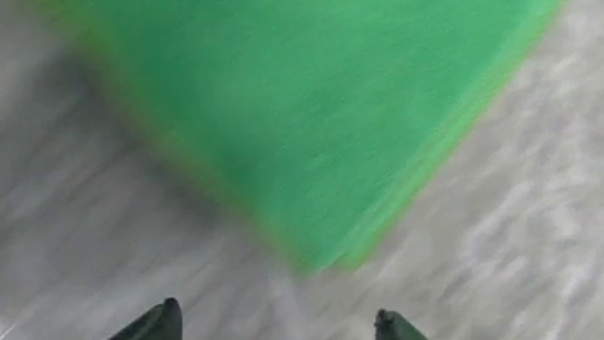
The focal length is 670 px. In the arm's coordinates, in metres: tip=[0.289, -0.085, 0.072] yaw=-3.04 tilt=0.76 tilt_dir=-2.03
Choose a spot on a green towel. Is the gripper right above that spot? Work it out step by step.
Green towel: at (302, 4)
Spot straight below the gripper: (189, 250)
Gap right in the picture ≈ 0.033 m
Gap up in the picture ≈ 0.073 m
Picture right, in the arm's axes = (cos(yaw), sin(yaw)) = (cos(-3.04), sin(-3.04)) = (-0.995, -0.101)
Picture up, in the arm's axes = (-sin(yaw), cos(yaw)) = (0.101, -0.995)
Move = gap right × picture right + gap up × picture up = 0.033 × (-0.995, -0.101) + 0.073 × (0.101, -0.995) = (-0.025, -0.076) m
Goal = tip + move = (0.289, -0.085) + (-0.025, -0.076) = (0.264, -0.161) m
Distance to move = √((-0.025)² + (-0.076)²) = 0.080 m
Lined up (within 0.02 m)? 0.080 ≥ 0.02, so no
